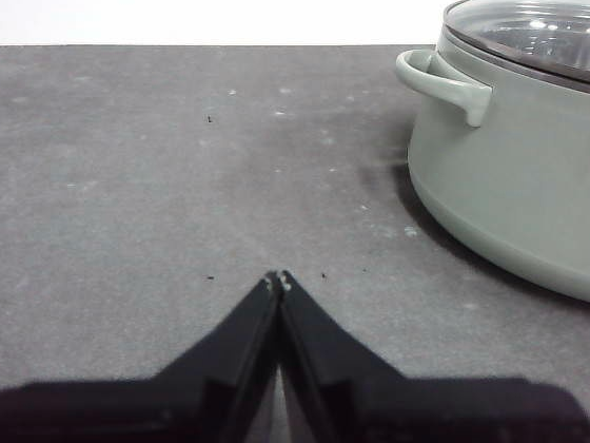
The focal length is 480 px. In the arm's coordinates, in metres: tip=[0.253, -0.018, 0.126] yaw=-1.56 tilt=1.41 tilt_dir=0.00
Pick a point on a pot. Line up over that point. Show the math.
Pot: pixel (523, 179)
Spot straight below the gripper: below the picture
Gap right in the picture: about 0.138 m
Gap up in the picture: about 0.134 m
Picture right, in the arm's axes = (cos(yaw), sin(yaw)) = (cos(-1.56), sin(-1.56)) = (0.011, -1.000)
Picture up, in the arm's axes = (-sin(yaw), cos(yaw)) = (1.000, 0.011)
Move = gap right * picture right + gap up * picture up = 0.138 * (0.011, -1.000) + 0.134 * (1.000, 0.011) = (0.136, -0.137) m
Goal = tip + move = (0.253, -0.018) + (0.136, -0.137) = (0.389, -0.155) m
Length of the move = sqrt(0.136^2 + (-0.137)^2) = 0.193 m
Lined up to begin with (within 0.02 m)? 0.193 >= 0.02, so no
